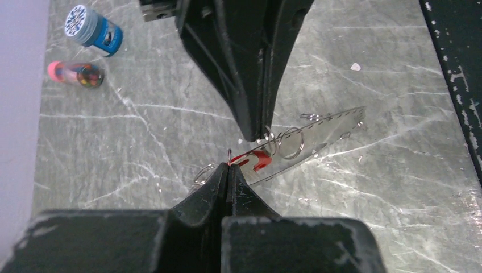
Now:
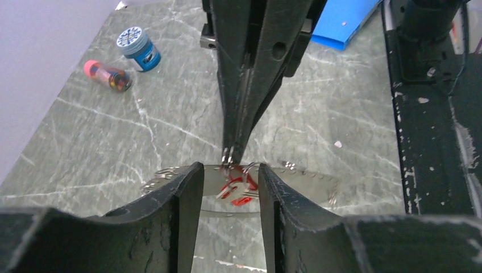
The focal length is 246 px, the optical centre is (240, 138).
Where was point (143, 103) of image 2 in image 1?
[124, 92]
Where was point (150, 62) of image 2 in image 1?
[113, 42]
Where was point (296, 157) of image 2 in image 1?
[309, 98]
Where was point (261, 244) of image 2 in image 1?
[297, 207]
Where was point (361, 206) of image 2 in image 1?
[402, 133]
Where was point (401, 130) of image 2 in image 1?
[433, 22]
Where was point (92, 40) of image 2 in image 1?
[46, 38]
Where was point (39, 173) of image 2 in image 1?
[57, 195]
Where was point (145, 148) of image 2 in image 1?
[144, 139]
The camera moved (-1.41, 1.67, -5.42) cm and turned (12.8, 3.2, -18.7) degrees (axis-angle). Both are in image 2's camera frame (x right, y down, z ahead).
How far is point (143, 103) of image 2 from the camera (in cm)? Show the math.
In image 1: (124, 92)
Lens distortion: small
Corrected for the turn = (124, 92) rotated by (-12.8, -3.2, 18.7) degrees = (123, 109)
Parallax in x = 123 - 143 = -20 px
Pixels from centre = 123 - 240 = -117 px
Depth = (focal length * move right - pixels from centre * move ahead) / parallax = (246 * (-1.41) - (-117) * (-5.42)) / (-20) = (-346.86 - 634.14) / (-20) = -981 / (-20) = 49.0 cm
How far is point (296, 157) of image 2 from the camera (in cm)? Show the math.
In image 1: (309, 98)
Lens distortion: small
Corrected for the turn = (309, 98) rotated by (-12.8, -3.2, 18.7) degrees = (295, 174)
Parallax in y = 174 - 157 = 17 px
Pixels from centre = 174 - 138 = 36 px
Depth = (focal length * move down - pixels from centre * move ahead) / parallax = (246 * 1.67 - 36 * (-5.42)) / 17 = (410.82 - (-195.12)) / 17 = 605.94 / 17 = 35.6 cm
